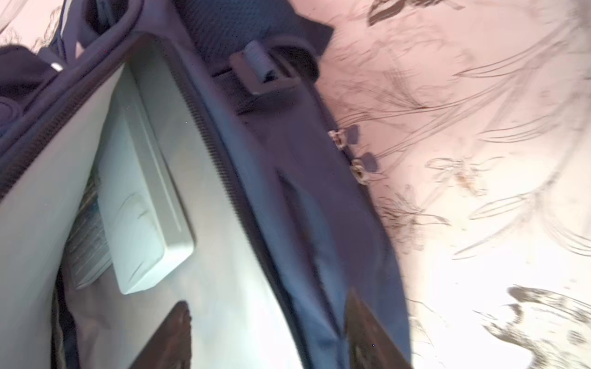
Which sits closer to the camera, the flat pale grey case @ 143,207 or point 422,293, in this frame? the flat pale grey case @ 143,207
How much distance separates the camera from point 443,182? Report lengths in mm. about 241 mm
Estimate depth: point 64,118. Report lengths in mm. about 122 mm
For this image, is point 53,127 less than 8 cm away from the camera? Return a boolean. false
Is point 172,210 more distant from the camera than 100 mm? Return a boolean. true
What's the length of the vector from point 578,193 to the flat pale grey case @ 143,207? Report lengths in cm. about 27.8 cm
